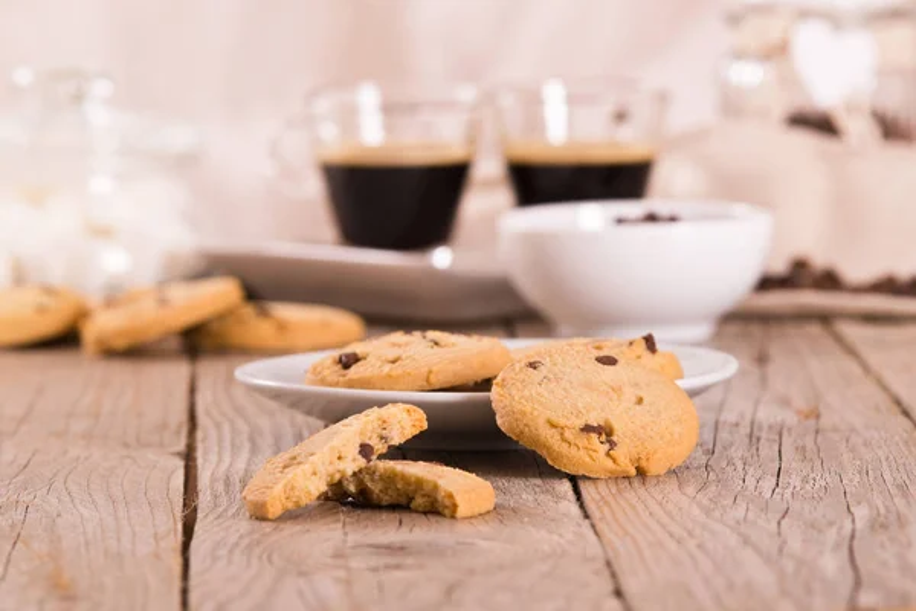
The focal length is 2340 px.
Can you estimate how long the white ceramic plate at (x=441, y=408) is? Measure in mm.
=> 143
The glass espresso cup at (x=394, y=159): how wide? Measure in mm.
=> 67
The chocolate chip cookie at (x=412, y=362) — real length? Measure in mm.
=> 57
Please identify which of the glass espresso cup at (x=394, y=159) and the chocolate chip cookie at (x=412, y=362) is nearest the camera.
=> chocolate chip cookie
